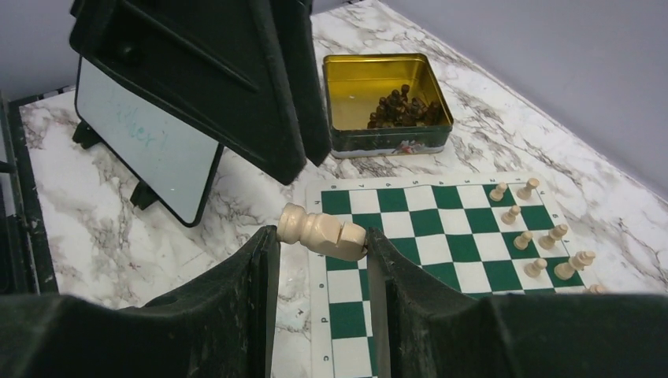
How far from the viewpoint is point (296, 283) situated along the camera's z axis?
0.38 m

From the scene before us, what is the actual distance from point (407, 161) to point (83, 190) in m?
0.44

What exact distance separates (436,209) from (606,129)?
30.4 centimetres

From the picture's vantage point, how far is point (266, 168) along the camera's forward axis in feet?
0.43

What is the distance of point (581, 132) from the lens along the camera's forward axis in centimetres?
53.8

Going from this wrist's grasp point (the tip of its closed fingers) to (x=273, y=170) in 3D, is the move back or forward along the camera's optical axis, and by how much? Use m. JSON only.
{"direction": "back", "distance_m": 0.019}

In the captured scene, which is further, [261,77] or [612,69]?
[612,69]

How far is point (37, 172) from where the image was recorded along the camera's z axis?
460 millimetres

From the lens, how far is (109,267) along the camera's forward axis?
0.39 m

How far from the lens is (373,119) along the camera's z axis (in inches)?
20.04

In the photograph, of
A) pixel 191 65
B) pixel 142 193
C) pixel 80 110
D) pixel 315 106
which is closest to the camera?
pixel 191 65

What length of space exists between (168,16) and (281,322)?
31.3 cm

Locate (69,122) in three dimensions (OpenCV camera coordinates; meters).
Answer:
(-0.406, -0.105, 0.516)

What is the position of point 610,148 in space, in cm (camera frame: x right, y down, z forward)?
(41.7, -6.4, 51.2)

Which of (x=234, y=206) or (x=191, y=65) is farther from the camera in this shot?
(x=234, y=206)

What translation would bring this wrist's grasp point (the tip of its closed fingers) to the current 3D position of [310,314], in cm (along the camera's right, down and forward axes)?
(-2.2, 11.3, 21.5)

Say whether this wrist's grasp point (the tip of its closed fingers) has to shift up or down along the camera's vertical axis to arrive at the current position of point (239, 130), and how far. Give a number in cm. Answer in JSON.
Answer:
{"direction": "up", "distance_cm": 4.1}

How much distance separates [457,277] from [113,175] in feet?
1.52

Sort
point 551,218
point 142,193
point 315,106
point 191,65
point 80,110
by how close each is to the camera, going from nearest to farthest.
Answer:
point 191,65, point 315,106, point 142,193, point 551,218, point 80,110

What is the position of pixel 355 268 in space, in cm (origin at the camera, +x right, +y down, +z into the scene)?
(2.3, 8.9, 39.5)

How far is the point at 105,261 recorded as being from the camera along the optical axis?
0.39 m

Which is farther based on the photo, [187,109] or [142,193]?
[142,193]

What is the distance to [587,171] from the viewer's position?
19.44 inches

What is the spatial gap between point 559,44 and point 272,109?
0.56 metres

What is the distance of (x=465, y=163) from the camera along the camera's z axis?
1.620 feet

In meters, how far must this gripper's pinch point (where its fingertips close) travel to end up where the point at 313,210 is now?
0.29

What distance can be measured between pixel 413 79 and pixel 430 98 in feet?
0.20
